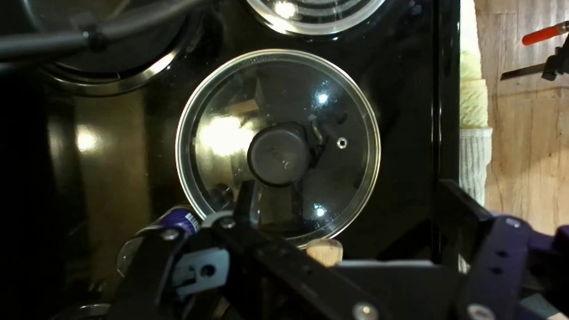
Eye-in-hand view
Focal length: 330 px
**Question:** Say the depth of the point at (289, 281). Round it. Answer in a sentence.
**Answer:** The distance between the lens and the point at (289, 281) is 8 centimeters.

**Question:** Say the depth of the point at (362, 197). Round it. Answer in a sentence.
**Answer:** The distance between the lens and the point at (362, 197) is 34 centimeters.

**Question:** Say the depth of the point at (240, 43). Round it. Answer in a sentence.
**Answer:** The distance between the lens and the point at (240, 43) is 35 centimeters.

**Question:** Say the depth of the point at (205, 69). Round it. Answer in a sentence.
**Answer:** The distance between the lens and the point at (205, 69) is 35 centimeters.

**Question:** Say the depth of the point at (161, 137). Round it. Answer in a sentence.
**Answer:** The distance between the lens and the point at (161, 137) is 36 centimeters.

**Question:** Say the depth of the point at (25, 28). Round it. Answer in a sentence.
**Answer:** The distance between the lens and the point at (25, 28) is 32 centimeters.

